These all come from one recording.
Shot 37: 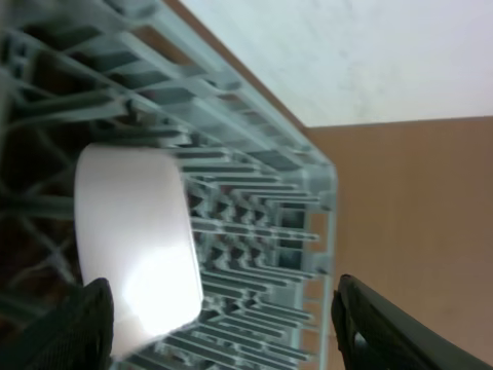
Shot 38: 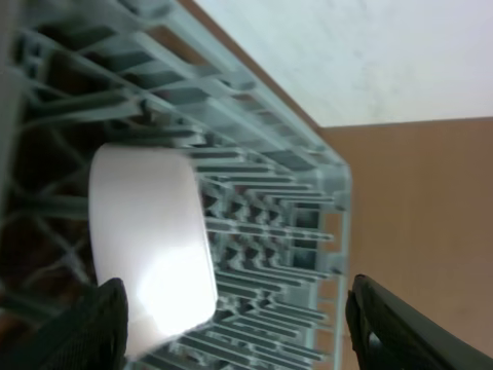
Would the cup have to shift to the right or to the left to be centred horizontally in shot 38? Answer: right
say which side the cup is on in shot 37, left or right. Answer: left
